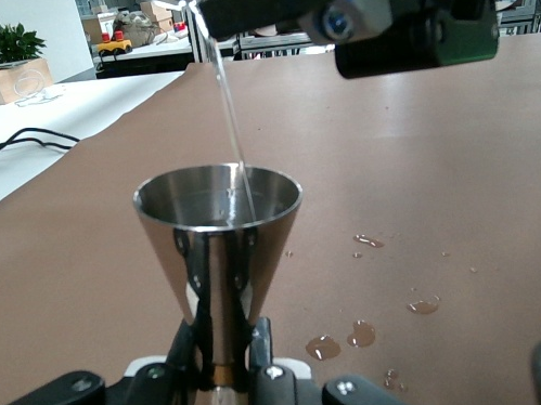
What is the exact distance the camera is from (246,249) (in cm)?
10.5

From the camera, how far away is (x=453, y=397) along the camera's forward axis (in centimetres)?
23.7

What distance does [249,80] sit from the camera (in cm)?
104.3

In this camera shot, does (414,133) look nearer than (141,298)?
No

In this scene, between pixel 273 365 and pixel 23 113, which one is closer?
pixel 273 365

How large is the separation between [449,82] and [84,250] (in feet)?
2.387

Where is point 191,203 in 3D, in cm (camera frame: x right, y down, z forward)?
(-2.5, 0.0, 13.4)

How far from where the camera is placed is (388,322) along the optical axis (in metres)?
0.291

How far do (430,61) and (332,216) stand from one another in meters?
0.270

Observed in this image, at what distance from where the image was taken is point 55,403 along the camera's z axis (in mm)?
101

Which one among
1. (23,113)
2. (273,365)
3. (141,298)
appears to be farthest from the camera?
(23,113)

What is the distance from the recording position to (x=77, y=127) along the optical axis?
857 millimetres

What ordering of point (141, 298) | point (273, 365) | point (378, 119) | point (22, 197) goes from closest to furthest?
point (273, 365) < point (141, 298) < point (22, 197) < point (378, 119)

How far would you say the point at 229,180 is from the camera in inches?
5.40

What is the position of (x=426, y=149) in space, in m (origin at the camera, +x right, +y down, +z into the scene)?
(0.199, -0.067, 0.545)

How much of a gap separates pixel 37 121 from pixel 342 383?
3.423 ft

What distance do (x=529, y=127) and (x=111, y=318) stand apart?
1.879 ft

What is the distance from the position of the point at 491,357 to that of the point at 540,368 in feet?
0.080

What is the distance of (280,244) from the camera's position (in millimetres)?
113

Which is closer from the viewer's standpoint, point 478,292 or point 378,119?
point 478,292

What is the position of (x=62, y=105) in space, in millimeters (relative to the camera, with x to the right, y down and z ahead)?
(-554, -258, 1085)

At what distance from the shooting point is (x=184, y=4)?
146mm

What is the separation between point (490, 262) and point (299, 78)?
757 millimetres
